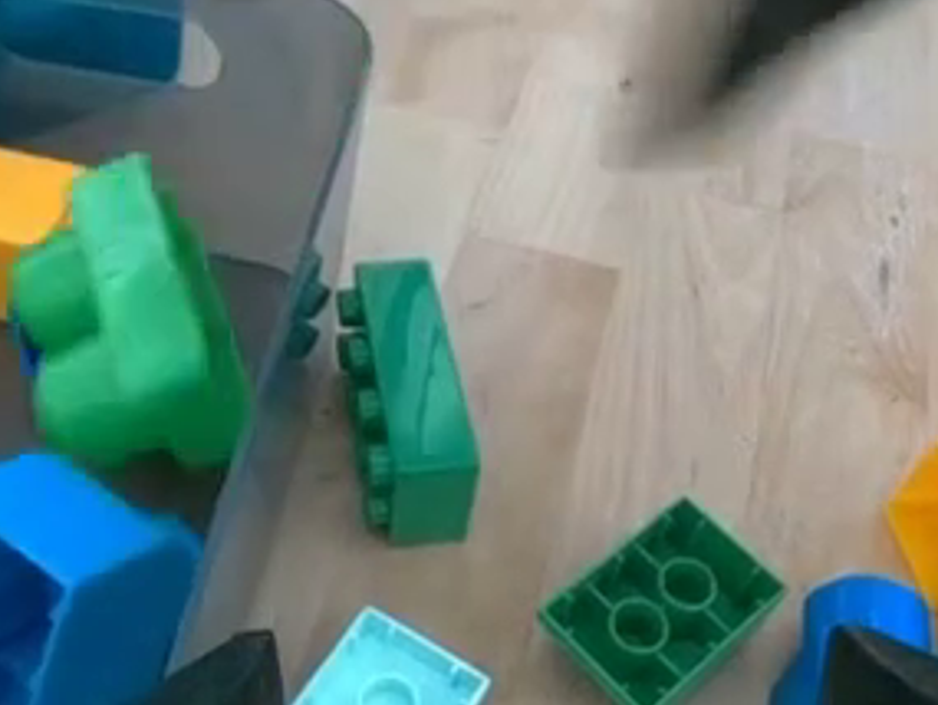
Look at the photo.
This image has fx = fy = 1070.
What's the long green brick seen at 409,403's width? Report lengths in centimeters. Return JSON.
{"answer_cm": 2.7}

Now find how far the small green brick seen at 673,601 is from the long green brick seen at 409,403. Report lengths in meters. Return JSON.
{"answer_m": 0.073}

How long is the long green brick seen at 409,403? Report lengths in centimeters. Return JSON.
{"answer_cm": 7.0}

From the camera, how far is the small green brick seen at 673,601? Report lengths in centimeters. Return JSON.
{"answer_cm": 23.4}

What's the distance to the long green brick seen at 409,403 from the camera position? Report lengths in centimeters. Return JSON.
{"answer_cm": 24.4}

